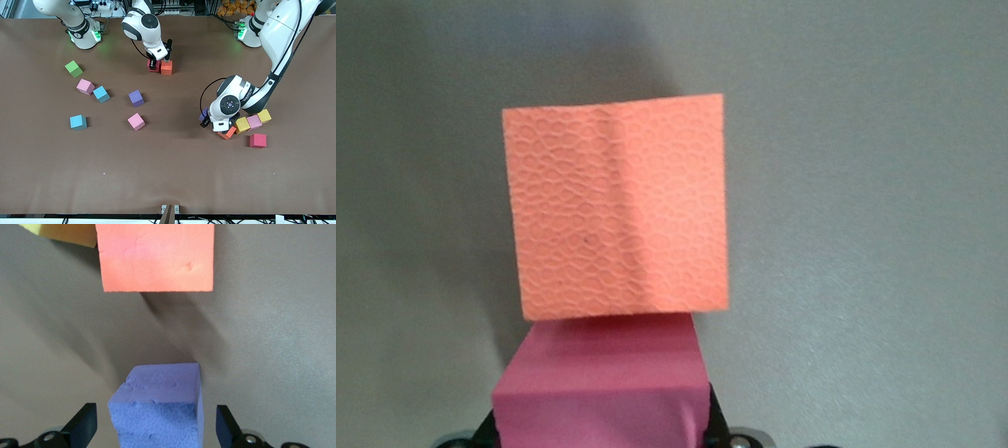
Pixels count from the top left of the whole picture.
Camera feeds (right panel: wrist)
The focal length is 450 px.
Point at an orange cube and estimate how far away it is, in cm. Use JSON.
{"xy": [616, 208], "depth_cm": 12.1}
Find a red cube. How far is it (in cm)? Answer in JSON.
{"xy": [601, 421], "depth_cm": 12.7}
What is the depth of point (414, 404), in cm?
20.2
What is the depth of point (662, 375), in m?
0.13
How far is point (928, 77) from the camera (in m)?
0.17
